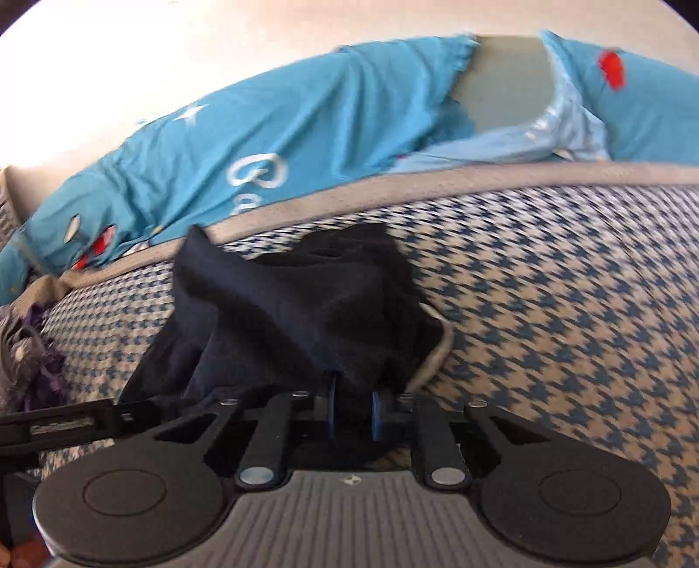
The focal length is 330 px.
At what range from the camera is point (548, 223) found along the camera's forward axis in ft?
0.823

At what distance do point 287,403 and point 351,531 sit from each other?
5.0 cm

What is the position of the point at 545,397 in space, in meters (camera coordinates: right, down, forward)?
(0.119, 0.057, 0.169)

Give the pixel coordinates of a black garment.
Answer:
(306, 306)

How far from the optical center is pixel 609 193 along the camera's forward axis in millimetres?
258

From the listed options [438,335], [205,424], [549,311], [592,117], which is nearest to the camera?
[205,424]

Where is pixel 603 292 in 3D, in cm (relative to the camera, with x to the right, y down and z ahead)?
(19.3, -0.9, 19.5)

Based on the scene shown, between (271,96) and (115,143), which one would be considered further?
(115,143)

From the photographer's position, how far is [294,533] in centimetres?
4.2

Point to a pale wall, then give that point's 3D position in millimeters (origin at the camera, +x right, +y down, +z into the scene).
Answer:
(131, 66), at (-335, -363, 308)

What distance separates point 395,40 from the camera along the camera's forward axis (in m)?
0.272

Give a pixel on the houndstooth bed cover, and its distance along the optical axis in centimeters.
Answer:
(546, 306), 20.5 centimeters

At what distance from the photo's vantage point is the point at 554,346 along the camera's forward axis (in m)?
0.186

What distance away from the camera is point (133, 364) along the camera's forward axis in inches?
10.95

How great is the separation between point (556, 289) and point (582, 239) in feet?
0.228

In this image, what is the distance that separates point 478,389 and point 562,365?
6.0 centimetres

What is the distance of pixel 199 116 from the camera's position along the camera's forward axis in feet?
1.050

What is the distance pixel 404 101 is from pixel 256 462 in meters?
0.345

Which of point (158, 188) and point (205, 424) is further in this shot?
point (158, 188)

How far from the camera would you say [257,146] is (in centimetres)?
33.5
